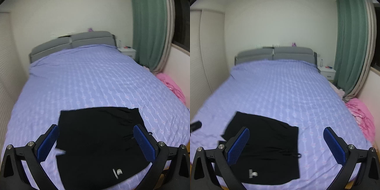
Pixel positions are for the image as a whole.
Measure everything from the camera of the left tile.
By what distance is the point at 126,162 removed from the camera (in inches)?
13.14

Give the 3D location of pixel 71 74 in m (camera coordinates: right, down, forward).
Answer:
(-0.264, -0.235, 0.965)

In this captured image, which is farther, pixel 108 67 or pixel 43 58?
pixel 43 58

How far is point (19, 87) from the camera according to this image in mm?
1564

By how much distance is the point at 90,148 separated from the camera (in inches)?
15.79

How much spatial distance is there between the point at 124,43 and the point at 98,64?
5.206 feet

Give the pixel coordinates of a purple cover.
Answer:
(91, 79)

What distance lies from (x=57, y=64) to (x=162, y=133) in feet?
4.806

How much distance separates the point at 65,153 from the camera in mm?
385

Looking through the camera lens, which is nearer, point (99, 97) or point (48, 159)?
point (48, 159)

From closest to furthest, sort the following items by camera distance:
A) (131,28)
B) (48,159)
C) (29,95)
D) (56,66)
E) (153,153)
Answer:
1. (153,153)
2. (48,159)
3. (29,95)
4. (56,66)
5. (131,28)

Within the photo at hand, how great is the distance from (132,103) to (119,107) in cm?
11.0

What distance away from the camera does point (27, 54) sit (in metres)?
1.589

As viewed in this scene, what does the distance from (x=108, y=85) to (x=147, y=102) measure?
353 millimetres

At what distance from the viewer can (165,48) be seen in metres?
1.034

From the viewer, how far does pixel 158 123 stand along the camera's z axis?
459 millimetres

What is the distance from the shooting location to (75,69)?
1.038m

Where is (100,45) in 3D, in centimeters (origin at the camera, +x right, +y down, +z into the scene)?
(11.1, -97.7, 158.6)
